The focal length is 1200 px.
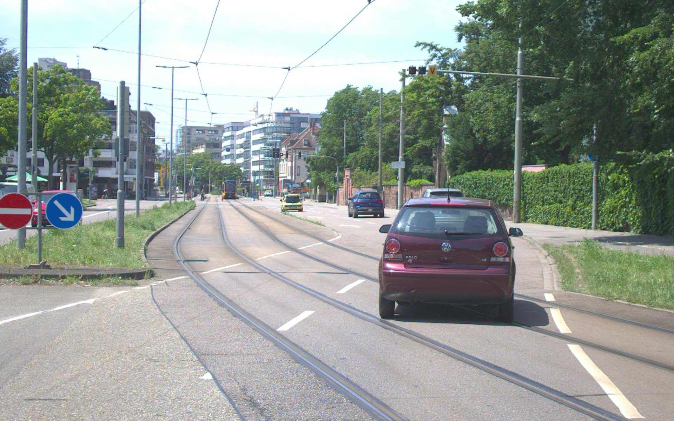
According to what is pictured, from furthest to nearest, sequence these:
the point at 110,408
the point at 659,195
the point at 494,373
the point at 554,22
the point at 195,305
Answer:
the point at 659,195, the point at 554,22, the point at 195,305, the point at 494,373, the point at 110,408

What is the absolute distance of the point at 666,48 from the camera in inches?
1109

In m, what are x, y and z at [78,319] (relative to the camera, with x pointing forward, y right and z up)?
(13.75, -2.92, -1.28)

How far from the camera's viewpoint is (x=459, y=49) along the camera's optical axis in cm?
7588

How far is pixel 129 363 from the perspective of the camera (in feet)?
33.9

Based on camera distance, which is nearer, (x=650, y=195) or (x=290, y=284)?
(x=290, y=284)

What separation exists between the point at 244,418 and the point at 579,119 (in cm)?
2828

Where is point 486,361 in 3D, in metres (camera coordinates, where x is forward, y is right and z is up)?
(10.77, 1.36, -1.38)

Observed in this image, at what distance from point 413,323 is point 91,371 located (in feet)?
16.0

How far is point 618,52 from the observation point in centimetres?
3415

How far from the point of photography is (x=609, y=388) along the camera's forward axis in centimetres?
935

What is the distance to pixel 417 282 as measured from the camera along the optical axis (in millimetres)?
13400

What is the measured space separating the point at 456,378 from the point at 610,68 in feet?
91.4

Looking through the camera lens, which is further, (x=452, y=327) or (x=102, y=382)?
(x=452, y=327)

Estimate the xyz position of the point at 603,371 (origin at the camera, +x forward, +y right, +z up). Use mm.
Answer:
(10308, 2308, -1408)

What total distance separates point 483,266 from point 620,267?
9048mm

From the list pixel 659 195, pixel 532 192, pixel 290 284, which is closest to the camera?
pixel 290 284

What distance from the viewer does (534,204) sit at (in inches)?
2142

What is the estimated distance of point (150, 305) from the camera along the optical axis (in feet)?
50.9

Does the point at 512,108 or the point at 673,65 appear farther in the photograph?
the point at 512,108

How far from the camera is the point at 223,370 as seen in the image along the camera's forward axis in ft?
33.2

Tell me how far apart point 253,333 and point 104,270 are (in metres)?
7.15

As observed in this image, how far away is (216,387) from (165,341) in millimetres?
2923
